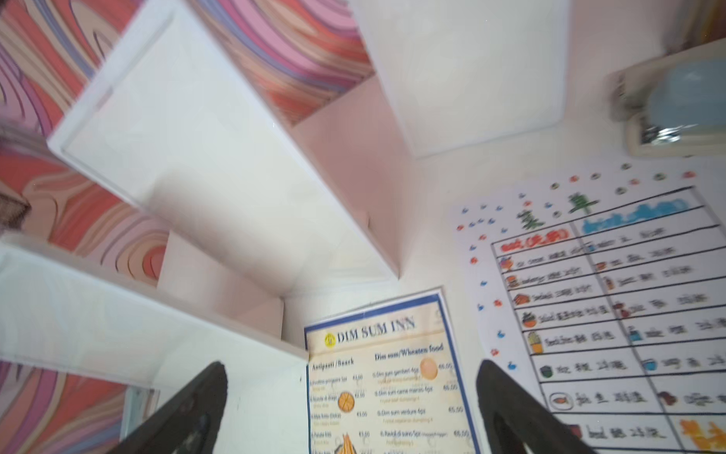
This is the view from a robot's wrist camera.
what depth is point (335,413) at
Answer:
31.6 cm
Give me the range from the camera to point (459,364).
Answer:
26.7 cm
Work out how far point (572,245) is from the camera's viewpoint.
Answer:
25.2 cm
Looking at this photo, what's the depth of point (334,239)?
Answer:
28.1 cm
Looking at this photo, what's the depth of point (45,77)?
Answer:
48.0 cm
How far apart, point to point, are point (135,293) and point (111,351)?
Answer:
15.3 cm
